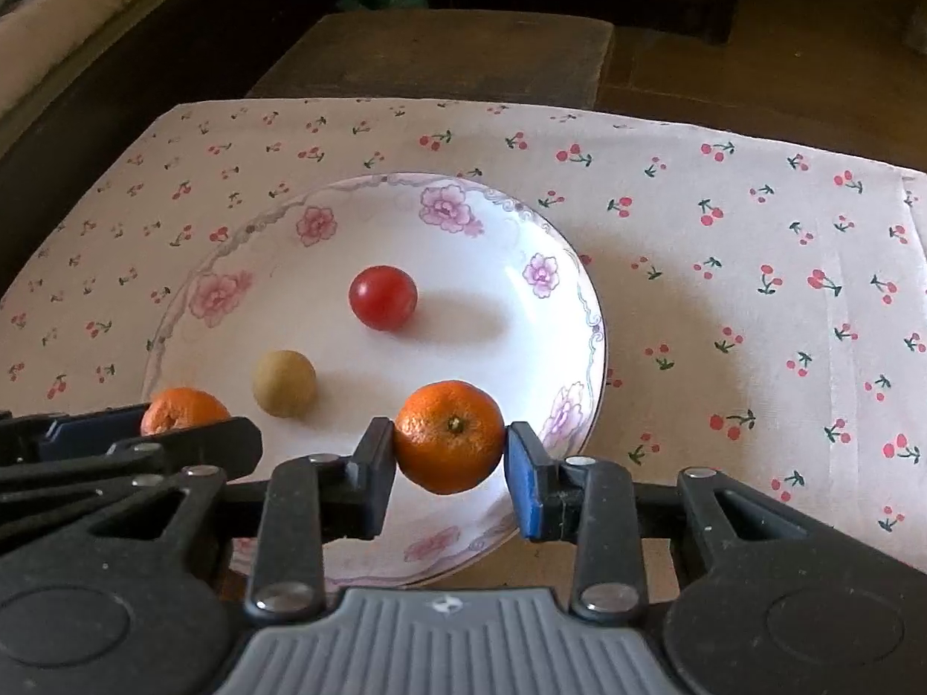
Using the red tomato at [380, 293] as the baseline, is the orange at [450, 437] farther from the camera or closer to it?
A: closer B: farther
A
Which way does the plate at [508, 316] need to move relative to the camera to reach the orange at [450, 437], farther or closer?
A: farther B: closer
B
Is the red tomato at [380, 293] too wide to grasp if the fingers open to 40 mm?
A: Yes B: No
B
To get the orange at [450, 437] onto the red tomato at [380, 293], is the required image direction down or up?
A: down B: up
B
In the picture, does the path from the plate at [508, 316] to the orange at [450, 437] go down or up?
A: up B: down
B
